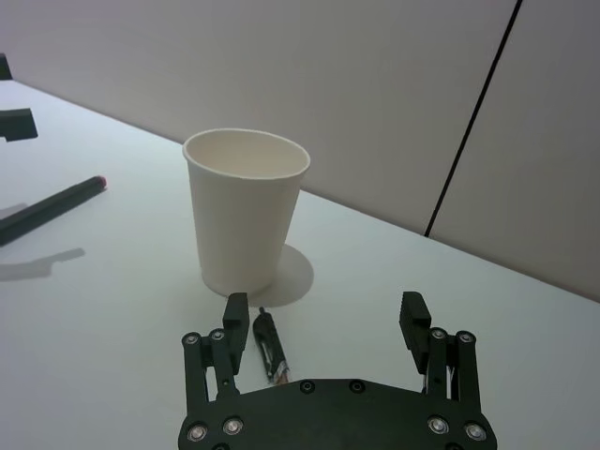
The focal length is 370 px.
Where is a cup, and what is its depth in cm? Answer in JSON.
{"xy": [245, 211], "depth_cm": 24.1}
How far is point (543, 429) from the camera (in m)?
0.239
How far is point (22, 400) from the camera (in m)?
0.202
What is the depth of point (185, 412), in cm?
21.1
